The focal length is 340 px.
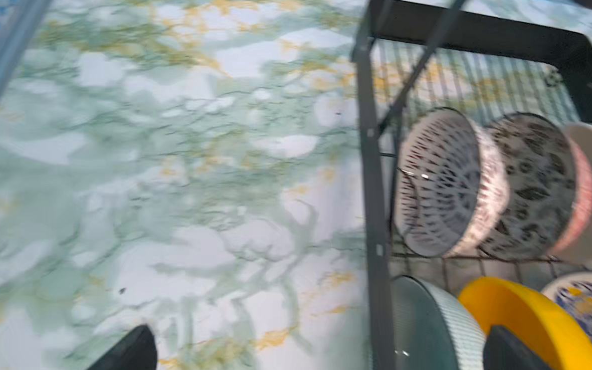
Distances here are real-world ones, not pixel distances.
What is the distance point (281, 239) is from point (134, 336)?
0.721 ft

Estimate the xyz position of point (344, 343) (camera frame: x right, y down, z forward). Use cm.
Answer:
(4.1, 11.8, 28.2)

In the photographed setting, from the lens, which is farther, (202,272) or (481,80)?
(481,80)

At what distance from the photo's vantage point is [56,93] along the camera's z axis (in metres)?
0.335

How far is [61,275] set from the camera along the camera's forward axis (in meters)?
0.277

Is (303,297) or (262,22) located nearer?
(303,297)

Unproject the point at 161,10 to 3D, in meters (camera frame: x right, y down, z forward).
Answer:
(-0.158, -0.194, 0.390)

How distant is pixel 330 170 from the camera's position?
1.114 ft

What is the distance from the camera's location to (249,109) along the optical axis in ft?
1.162

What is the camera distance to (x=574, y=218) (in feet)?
0.802

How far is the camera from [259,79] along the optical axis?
1.215 feet

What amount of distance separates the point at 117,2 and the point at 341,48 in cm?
26.9

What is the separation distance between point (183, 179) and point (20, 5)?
277mm

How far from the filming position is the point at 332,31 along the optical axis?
1.367 feet

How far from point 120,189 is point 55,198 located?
0.049m

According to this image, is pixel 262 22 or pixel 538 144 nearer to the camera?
pixel 538 144

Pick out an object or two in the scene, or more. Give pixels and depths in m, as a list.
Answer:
- yellow bowl (545, 328): 0.199 m
- pale ribbed bowl (441, 365): 0.204 m

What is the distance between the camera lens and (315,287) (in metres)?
0.295
